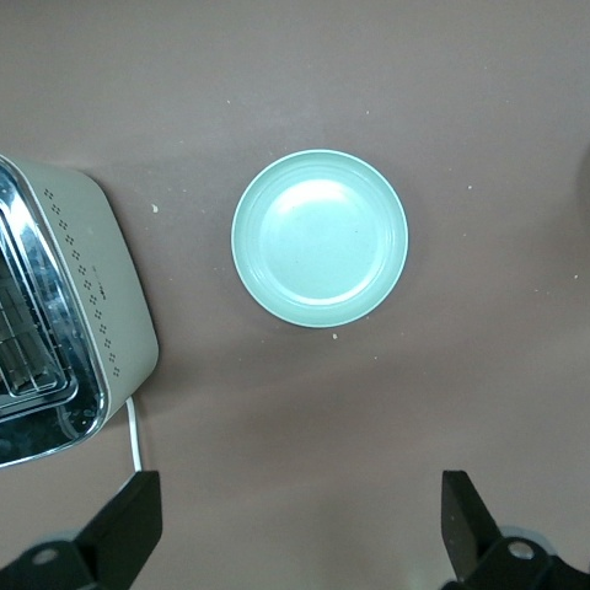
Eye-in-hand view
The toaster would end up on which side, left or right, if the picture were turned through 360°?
left
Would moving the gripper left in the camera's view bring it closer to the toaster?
yes
